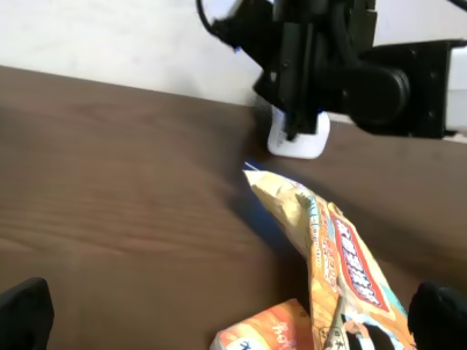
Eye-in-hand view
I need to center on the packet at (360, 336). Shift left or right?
Right!
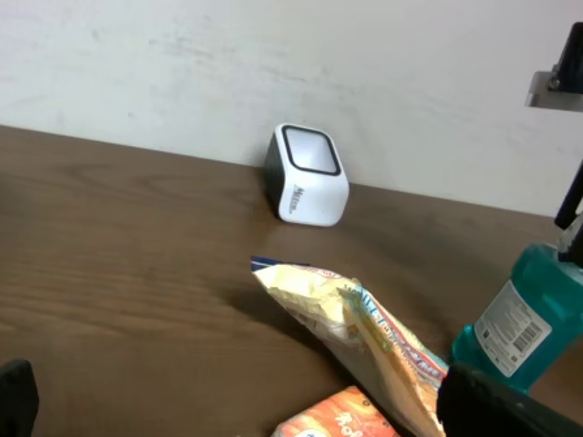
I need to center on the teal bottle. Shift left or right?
Right!
